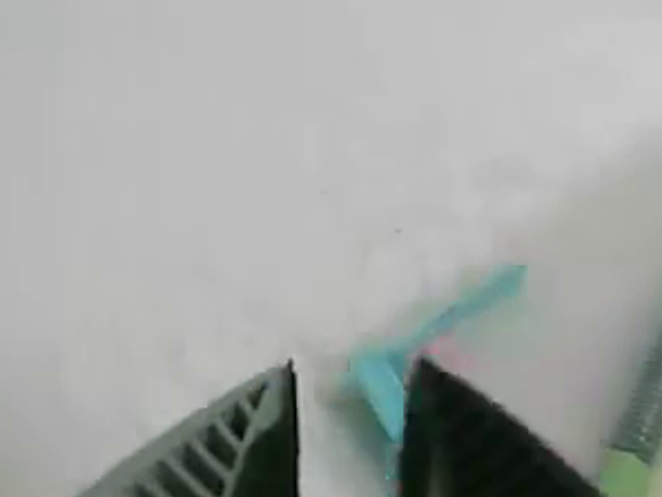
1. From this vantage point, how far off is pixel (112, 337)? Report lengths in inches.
12.3 in.
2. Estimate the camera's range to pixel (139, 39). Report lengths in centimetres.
36.2 cm.
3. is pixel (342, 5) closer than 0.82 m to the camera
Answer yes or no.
Yes.
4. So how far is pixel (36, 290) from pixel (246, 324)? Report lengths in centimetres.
7.1 cm.
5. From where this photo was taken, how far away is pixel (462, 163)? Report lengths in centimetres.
32.5 cm.
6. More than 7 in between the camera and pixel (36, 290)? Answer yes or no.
Yes.
